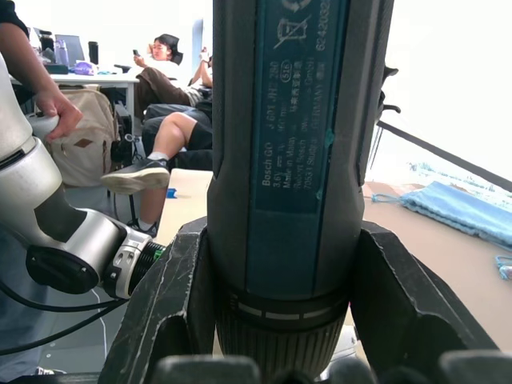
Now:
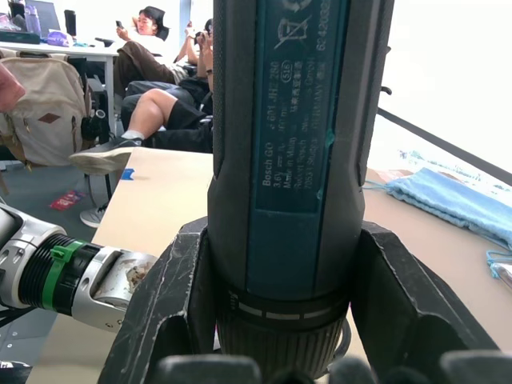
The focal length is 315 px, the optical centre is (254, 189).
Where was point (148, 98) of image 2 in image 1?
[170, 121]
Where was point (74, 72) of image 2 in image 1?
[105, 100]
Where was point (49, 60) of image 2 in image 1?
[84, 90]
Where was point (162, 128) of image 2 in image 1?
[183, 149]
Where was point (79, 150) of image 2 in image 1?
[108, 171]
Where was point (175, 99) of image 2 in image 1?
[195, 121]
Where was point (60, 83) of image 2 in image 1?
[93, 111]
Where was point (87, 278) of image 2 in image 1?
hidden
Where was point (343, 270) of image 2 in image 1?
on the gripper
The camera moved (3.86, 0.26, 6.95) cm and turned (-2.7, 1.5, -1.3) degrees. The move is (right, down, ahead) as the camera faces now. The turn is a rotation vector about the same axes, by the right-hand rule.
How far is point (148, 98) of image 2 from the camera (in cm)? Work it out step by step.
In image 1: (170, 121)
Lens distortion: small
With the camera's turn undone = (170, 121) rotated by (2.7, -1.5, 1.3) degrees = (162, 103)
Shift in x = 162 - 148 = 14 px
Pixels from centre = 162 - 254 = -92 px
Depth = (focal length · move right - pixels from centre · move ahead) / shift = (315 · 3.86 - (-92) · 6.95) / 14 = (1215.9 - (-639.4)) / 14 = 1855.3 / 14 = 132.5 cm
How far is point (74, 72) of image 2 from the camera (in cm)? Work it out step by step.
In image 1: (105, 100)
Lens distortion: small
With the camera's turn undone = (105, 100) rotated by (2.7, -1.5, 1.3) degrees = (95, 79)
Shift in x = 95 - 74 = 21 px
Pixels from centre = 95 - 254 = -159 px
Depth = (focal length · move right - pixels from centre · move ahead) / shift = (315 · 3.86 - (-159) · 6.95) / 21 = (1215.9 - (-1105.05)) / 21 = 2320.95 / 21 = 110.5 cm
